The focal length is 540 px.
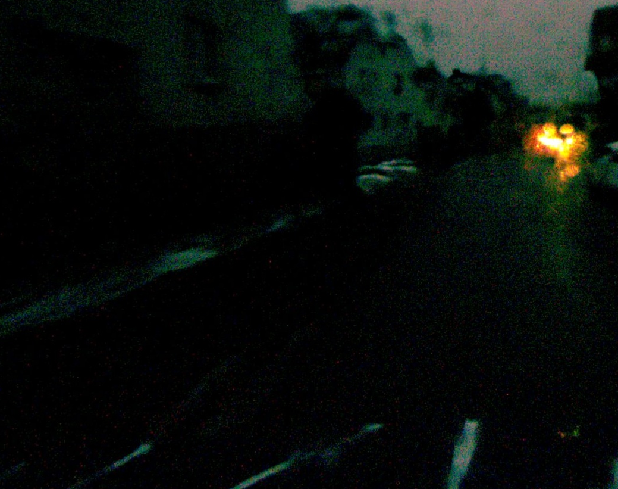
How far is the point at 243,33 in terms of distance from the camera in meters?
14.4

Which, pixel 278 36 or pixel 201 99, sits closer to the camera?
pixel 201 99

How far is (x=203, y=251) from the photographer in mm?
9039

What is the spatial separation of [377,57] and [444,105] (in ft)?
70.8

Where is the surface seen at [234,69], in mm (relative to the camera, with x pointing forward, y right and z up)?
(13892, -1849, 4266)

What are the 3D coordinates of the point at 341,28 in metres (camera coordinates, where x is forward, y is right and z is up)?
(34.55, 1.69, 13.82)

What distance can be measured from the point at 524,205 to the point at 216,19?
28.8ft

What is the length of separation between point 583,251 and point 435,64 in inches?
2216

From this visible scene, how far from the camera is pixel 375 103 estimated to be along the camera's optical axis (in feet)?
114

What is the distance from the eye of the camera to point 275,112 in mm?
16624

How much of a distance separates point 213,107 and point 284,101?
4.99m

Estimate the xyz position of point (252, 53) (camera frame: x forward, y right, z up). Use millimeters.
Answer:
(15000, -1574, 5086)

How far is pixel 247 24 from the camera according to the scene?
14574 mm

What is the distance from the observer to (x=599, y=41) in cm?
4037

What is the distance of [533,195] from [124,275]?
12323 mm

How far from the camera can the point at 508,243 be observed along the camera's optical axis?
8815 millimetres

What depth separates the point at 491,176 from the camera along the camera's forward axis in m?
26.0

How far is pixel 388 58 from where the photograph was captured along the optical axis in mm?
35627

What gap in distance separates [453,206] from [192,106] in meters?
6.58
